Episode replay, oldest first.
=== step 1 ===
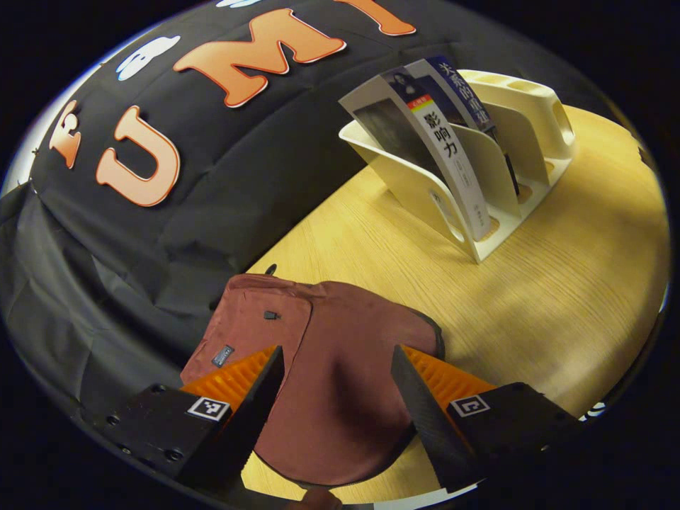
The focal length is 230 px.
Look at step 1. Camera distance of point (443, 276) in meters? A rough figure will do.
0.27
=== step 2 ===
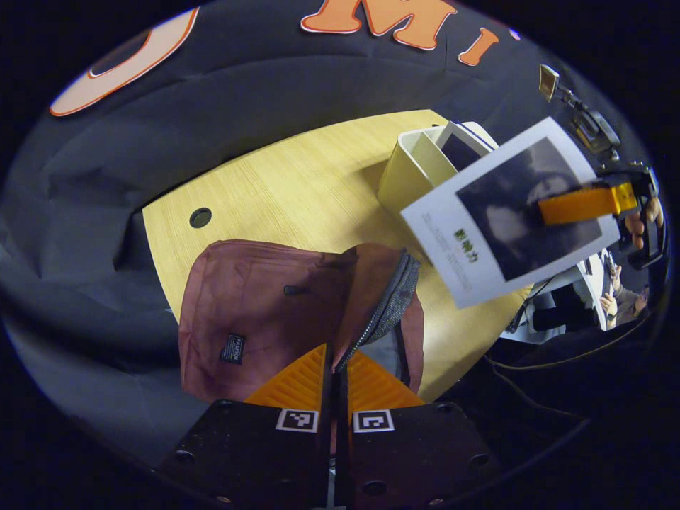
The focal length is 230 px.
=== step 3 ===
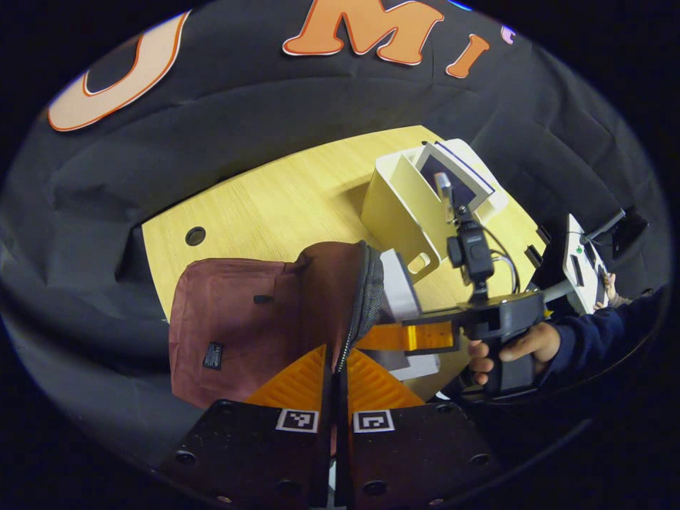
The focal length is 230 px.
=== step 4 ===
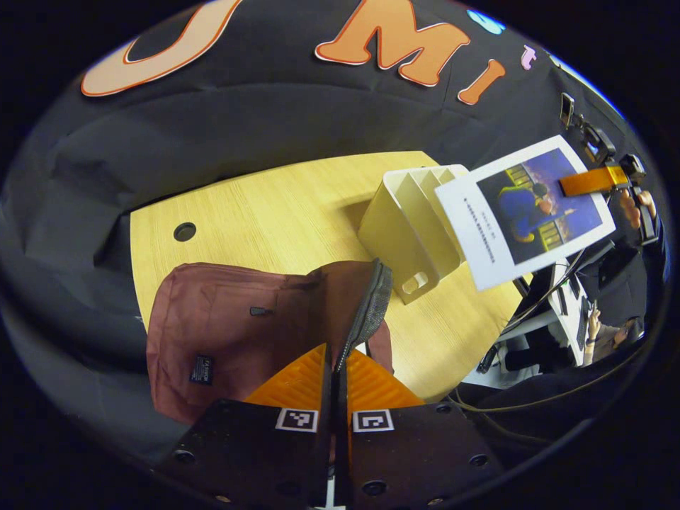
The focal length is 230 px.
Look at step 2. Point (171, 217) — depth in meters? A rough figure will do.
0.44
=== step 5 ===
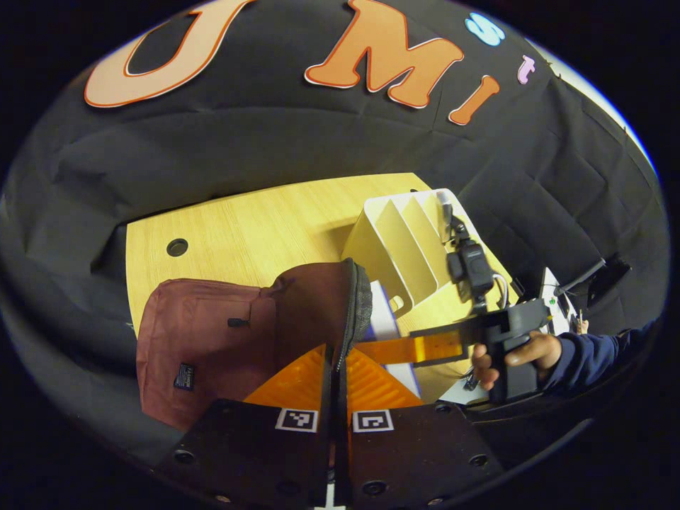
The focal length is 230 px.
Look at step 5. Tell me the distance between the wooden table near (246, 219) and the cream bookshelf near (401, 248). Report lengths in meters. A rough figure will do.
0.41
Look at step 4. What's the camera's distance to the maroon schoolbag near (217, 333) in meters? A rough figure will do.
0.29
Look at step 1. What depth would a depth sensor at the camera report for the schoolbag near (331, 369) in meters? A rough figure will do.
0.22
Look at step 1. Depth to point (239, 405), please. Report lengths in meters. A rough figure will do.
0.07
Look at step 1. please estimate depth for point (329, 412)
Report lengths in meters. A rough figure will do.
0.18
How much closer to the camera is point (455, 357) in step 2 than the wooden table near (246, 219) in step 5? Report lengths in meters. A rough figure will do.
0.17
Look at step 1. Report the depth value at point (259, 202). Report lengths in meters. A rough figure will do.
0.61
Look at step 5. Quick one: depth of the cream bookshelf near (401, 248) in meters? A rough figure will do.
0.49
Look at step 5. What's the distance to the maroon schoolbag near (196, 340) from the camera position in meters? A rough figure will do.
0.29
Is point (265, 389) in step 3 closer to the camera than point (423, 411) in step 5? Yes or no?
no
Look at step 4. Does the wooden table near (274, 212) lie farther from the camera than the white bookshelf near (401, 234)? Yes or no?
yes
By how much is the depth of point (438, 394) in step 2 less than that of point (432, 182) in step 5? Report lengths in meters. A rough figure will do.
0.74
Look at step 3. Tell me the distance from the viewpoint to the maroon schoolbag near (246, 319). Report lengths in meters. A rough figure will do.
0.34
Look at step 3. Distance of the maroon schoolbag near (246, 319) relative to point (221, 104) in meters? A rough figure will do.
0.45
